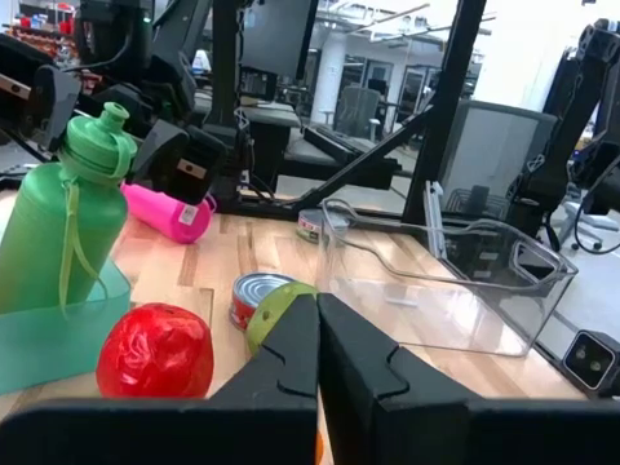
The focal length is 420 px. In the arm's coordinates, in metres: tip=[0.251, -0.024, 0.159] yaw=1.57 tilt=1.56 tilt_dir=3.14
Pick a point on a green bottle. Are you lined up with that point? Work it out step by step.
Green bottle: at (57, 220)
Spot straight below the gripper: below the image
Error right in the image ≈ -0.145 m
Error up in the image ≈ 0.154 m
Image right, in the arm's axes = (cos(yaw), sin(yaw)) = (cos(1.57), sin(1.57)) = (0.001, 1.000)
Image up, in the arm's axes = (-sin(yaw), cos(yaw)) = (-1.000, 0.001)
Move = error right × image right + error up × image up = -0.145 × (0.001, 1.000) + 0.154 × (-1.000, 0.001) = (-0.154, -0.145) m
New position = tip + move = (0.251, -0.024) + (-0.154, -0.145) = (0.097, -0.169) m
Distance to move = √((-0.154)² + (-0.145)²) = 0.212 m
Lined up (within 0.02 m)? 0.212 ≥ 0.02, so no
